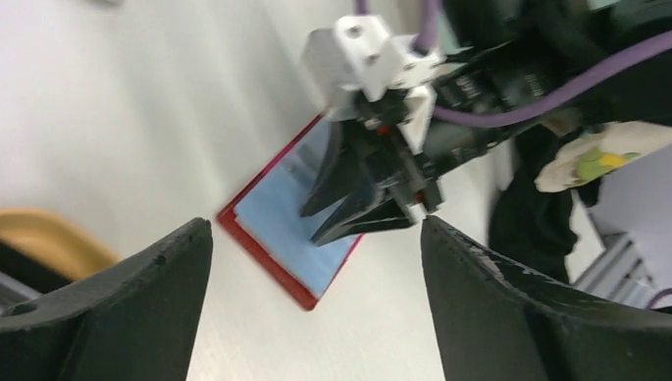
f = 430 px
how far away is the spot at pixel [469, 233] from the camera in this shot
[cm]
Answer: Around 46.2 cm.
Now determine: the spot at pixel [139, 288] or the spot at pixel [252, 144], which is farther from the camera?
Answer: The spot at pixel [252, 144].
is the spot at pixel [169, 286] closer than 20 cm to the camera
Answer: Yes.
